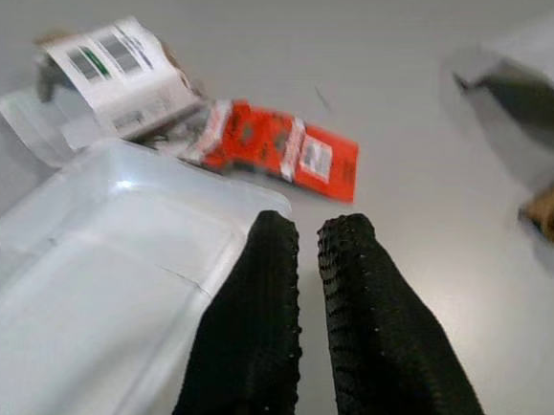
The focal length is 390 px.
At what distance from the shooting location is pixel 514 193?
238 mm

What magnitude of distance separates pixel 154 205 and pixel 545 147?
26.9 centimetres

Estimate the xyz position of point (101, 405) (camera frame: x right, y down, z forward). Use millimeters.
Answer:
(-59, 67, 132)

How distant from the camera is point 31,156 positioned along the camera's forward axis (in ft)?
0.735

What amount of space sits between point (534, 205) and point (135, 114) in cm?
23.2

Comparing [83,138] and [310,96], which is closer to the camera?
[83,138]

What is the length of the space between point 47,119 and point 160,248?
139 millimetres

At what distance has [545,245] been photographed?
0.210m

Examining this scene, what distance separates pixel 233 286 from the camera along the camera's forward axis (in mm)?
72

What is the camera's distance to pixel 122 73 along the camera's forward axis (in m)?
0.214

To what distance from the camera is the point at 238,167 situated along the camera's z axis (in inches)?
9.13

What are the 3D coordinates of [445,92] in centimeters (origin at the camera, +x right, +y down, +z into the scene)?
(13.9, -9.6, 31.8)

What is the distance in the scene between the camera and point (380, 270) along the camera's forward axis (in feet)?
0.241

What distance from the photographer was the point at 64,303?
0.154m

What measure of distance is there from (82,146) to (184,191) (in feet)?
0.206

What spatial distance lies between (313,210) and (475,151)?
0.437 feet

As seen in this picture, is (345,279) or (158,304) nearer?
(345,279)

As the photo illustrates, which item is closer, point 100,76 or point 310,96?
point 100,76

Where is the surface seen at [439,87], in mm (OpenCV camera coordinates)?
(136, -101, 322)

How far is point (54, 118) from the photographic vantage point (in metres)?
0.244

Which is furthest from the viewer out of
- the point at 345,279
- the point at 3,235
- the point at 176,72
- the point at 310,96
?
the point at 310,96

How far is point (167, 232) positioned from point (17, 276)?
0.206ft

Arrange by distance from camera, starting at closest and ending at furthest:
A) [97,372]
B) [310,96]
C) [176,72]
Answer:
[97,372], [176,72], [310,96]
